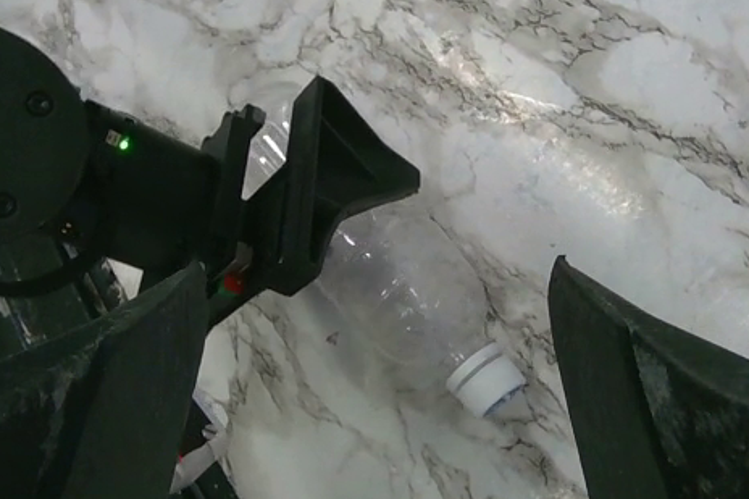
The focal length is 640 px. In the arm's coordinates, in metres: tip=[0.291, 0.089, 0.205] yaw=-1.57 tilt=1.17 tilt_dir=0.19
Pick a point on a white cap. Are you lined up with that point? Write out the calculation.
White cap: at (486, 378)
Where the gripper would land if it went straight down: (546, 328)
Gap right in the image ~ -0.029 m
Gap up in the image ~ -0.024 m
Image right, in the arm's axes = (cos(yaw), sin(yaw)) = (cos(-1.57), sin(-1.57)) = (0.001, -1.000)
Image up, in the arm's axes = (-sin(yaw), cos(yaw)) = (1.000, 0.001)
Move = gap right * image right + gap up * image up = -0.029 * (0.001, -1.000) + (-0.024) * (1.000, 0.001) = (-0.024, 0.029) m
Goal = tip + move = (0.291, 0.089) + (-0.024, 0.029) = (0.267, 0.118) m
Distance to move = sqrt((-0.024)**2 + 0.029**2) = 0.038 m
Lined up (within 0.02 m)? 0.038 >= 0.02, so no
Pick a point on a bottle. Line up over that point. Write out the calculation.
Bottle: at (396, 276)
Where the gripper would land if it went straight down: (546, 328)
Gap right in the image ~ -0.083 m
Gap up in the image ~ 0.032 m
Image right, in the arm's axes = (cos(yaw), sin(yaw)) = (cos(-1.57), sin(-1.57)) = (0.001, -1.000)
Image up, in the arm's axes = (-sin(yaw), cos(yaw)) = (1.000, 0.001)
Move = gap right * image right + gap up * image up = -0.083 * (0.001, -1.000) + 0.032 * (1.000, 0.001) = (0.032, 0.083) m
Goal = tip + move = (0.291, 0.089) + (0.032, 0.083) = (0.323, 0.172) m
Distance to move = sqrt(0.032**2 + 0.083**2) = 0.089 m
Lined up to begin with (within 0.02 m)? 0.089 >= 0.02, so no
